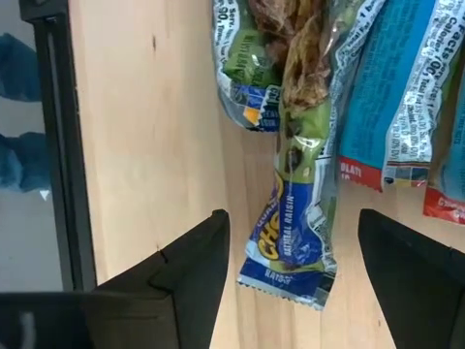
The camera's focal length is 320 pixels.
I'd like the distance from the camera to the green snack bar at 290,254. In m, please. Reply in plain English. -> Somewhere near 0.103 m.
